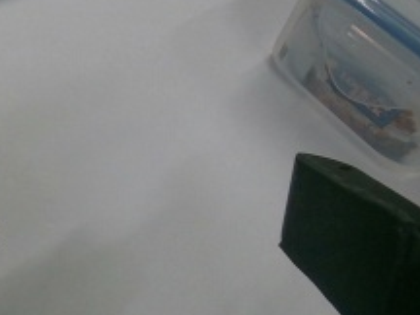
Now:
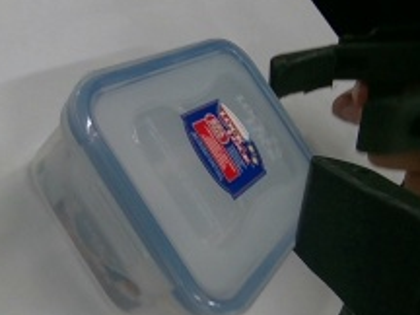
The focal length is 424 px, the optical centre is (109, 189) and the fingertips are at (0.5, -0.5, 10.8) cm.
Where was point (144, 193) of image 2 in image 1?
[407, 16]
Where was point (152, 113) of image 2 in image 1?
out of view
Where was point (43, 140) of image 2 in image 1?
[282, 27]
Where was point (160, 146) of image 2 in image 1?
out of view
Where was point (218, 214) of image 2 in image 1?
out of view
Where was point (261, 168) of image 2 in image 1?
out of view
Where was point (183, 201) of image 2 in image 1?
out of view
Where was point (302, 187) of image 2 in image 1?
out of view
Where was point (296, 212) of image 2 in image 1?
out of view
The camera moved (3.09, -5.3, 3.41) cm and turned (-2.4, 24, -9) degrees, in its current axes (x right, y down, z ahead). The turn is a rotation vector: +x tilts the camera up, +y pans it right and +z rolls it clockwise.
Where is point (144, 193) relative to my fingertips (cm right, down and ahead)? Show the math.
Match in image 1: (407, 16)
Lens distortion: small
With the camera's turn undone = (407, 16) rotated by (2.4, -24, 9) degrees = (214, 56)
Disparity in y = 56 - 193 = -137 px
Pixels from centre = 56 - 189 = -133 px
Depth = (focal length * move down - pixels from centre * move ahead) / disparity = (424 * (-5.3) - (-133) * 3.41) / (-137) = (-2247.2 - (-453.53)) / (-137) = -1793.67 / (-137) = 13.1 cm
Right of the camera = (x - centre x) * depth / focal length = (144 - 109) * 13.1 / 424 = 1.1 cm
Down from the camera = (y - centre y) * depth / focal length = (193 - 189) * 13.1 / 424 = 0.1 cm
From the fingertips = (right, down, depth) - fingertips = (1.1, 0.1, 13.1) - (0.5, -0.5, 10.8) = (0.6, 0.6, 2.3) cm
Would the fingertips close on that exact spot? no
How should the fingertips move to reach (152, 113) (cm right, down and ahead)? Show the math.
Match in image 1: out of view, so can't triangulate
Depth by eye ~ 14.6 cm
Right of the camera = (x - centre x) * depth / focal length = (152 - 109) * 14.6 / 424 = 1.5 cm
Down from the camera = (y - centre y) * depth / focal length = (113 - 189) * 14.6 / 424 = -2.6 cm
From the fingertips = (right, down, depth) - fingertips = (1.5, -2.6, 14.6) - (0.5, -0.5, 10.8) = (1.0, -2.1, 3.8) cm
Would the fingertips close on that exact spot? no
